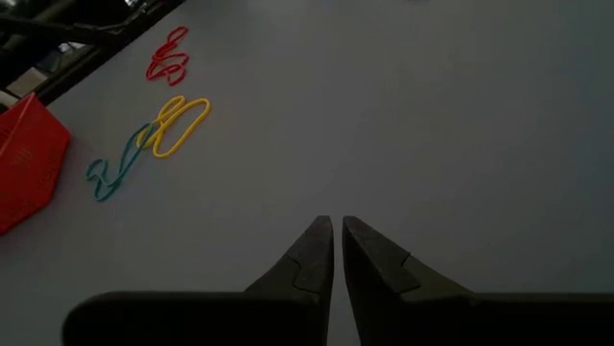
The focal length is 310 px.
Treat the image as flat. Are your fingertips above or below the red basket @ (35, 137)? Below.
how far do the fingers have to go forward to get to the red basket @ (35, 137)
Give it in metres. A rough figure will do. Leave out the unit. 0.23
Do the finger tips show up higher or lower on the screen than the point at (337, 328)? Higher.
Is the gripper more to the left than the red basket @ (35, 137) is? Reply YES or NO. NO.
